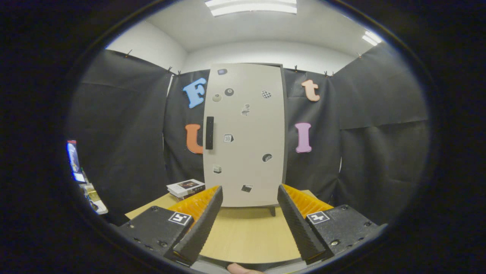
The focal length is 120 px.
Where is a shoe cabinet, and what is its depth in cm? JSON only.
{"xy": [245, 137], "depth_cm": 50.2}
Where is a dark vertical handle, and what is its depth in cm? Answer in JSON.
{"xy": [209, 133], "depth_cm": 48.6}
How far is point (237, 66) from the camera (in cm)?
49.8
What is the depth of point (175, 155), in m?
1.04
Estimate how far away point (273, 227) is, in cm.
46.6
